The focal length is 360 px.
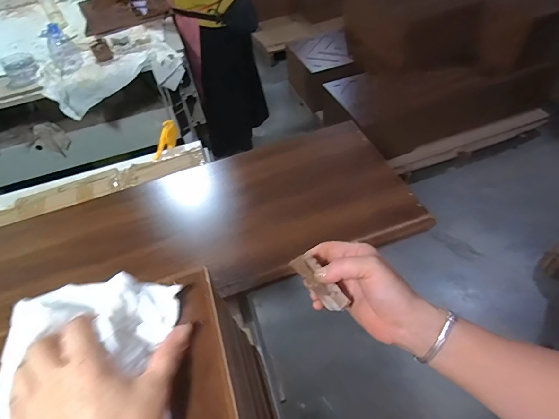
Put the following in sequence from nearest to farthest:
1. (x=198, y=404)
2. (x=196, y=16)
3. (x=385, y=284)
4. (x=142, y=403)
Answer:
(x=142, y=403)
(x=198, y=404)
(x=385, y=284)
(x=196, y=16)

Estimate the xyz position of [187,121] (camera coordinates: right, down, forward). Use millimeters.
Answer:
(-410, -396, 1609)

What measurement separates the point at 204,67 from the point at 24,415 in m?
1.55

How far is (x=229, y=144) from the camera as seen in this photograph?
191.5cm

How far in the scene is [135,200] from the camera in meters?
0.79

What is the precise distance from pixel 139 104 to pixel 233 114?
0.46 metres

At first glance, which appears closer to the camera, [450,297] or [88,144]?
[450,297]

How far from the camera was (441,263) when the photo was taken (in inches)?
61.35

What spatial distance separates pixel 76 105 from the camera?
4.244 feet

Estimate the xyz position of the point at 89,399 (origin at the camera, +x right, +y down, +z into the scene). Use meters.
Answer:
(-0.126, 0.127, 0.239)

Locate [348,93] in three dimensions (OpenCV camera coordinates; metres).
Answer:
(0.342, -0.576, 1.777)

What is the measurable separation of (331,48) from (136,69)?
1340 millimetres

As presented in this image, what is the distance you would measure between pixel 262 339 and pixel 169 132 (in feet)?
2.76

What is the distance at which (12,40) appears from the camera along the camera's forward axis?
1530 millimetres

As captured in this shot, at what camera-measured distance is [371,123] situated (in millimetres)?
1719

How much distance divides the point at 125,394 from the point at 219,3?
4.942ft

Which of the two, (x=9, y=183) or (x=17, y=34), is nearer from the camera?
(x=17, y=34)

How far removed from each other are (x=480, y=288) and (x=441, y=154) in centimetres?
77.4

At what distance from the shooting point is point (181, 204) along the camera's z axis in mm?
828

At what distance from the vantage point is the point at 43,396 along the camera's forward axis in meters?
0.25

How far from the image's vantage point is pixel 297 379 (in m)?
1.31

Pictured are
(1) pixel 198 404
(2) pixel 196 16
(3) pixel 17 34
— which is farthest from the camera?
(3) pixel 17 34

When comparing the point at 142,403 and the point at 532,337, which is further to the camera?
the point at 532,337
